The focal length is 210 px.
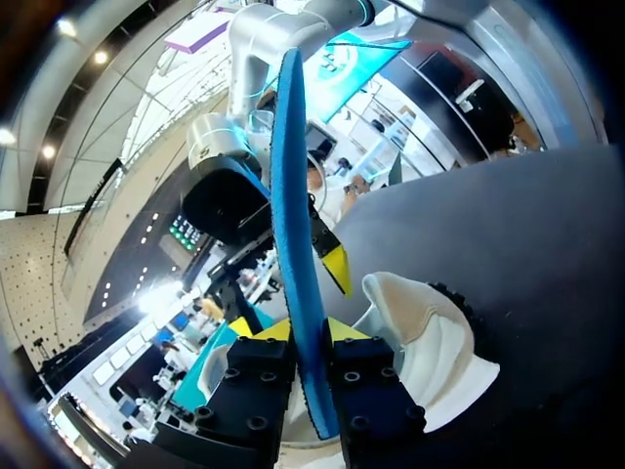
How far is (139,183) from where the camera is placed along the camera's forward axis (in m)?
4.459

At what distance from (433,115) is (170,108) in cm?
657.6

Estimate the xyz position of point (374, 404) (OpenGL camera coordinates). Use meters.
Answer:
(0.020, -0.052, -0.048)

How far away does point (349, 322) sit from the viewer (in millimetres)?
319

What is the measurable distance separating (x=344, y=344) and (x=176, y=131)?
22.606 ft

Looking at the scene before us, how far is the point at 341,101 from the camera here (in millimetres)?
1136

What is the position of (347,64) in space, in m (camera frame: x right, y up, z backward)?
(0.248, 1.190, -1.020)

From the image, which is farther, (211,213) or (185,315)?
(185,315)

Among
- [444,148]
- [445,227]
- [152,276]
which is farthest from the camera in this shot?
[152,276]

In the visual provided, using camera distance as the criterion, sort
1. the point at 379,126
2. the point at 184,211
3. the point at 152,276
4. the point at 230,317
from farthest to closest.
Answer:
the point at 152,276 → the point at 379,126 → the point at 230,317 → the point at 184,211

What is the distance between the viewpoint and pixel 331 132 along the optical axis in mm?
4778

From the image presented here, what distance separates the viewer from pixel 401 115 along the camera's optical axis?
7.079 feet

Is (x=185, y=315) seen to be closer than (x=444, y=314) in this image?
No

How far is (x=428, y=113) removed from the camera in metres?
1.328

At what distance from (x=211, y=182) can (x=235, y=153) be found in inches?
4.09

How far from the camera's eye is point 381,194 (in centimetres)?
69.1

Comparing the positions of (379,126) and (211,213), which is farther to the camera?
(379,126)

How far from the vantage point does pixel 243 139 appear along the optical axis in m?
0.281

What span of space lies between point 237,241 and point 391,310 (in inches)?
6.46

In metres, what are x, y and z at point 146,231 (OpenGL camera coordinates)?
(-5.288, 0.270, -5.131)

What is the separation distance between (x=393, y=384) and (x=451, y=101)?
6.836 feet

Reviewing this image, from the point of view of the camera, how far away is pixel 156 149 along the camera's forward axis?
4.518 meters

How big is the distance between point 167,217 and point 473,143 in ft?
23.821
